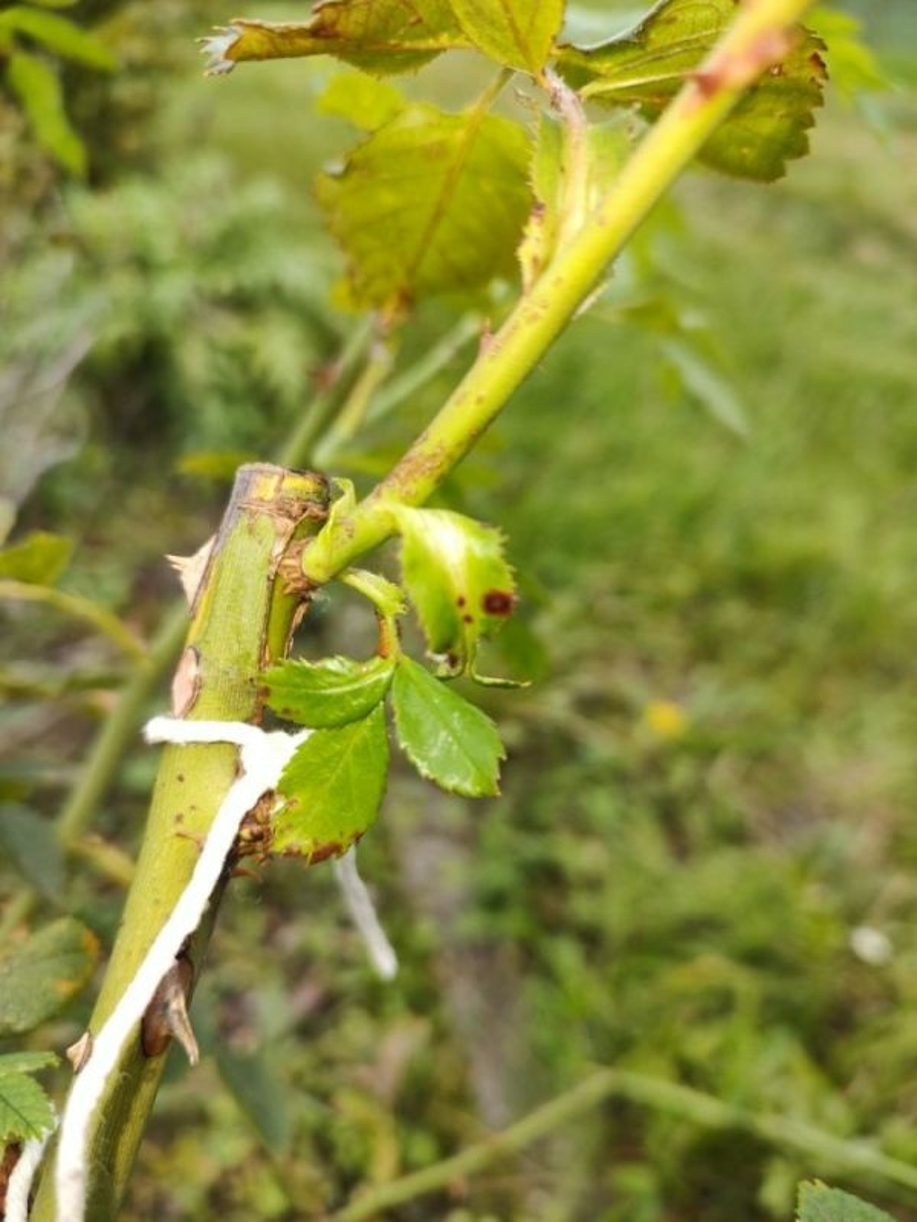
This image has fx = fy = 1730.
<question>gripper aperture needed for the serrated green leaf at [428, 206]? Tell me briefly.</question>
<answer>The real width of the serrated green leaf at [428, 206] is roughly 3.1 centimetres.</answer>
